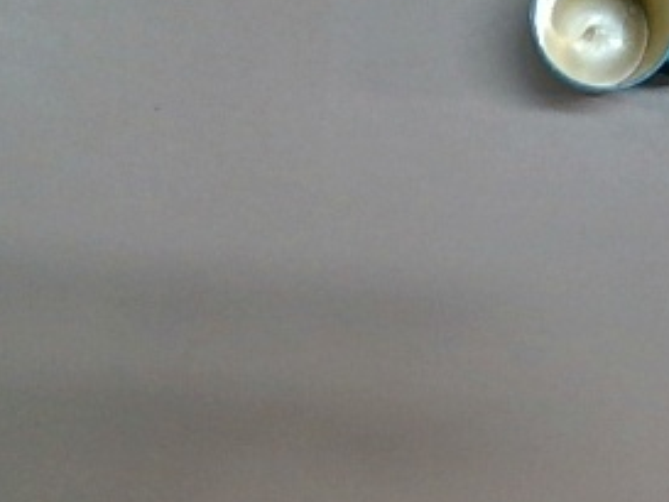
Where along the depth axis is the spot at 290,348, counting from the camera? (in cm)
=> 67.0
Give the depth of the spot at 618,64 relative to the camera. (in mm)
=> 597
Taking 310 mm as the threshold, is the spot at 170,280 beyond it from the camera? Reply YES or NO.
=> YES
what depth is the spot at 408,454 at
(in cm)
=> 66.2
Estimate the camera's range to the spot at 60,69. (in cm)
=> 67.9
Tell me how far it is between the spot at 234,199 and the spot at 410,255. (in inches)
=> 4.9
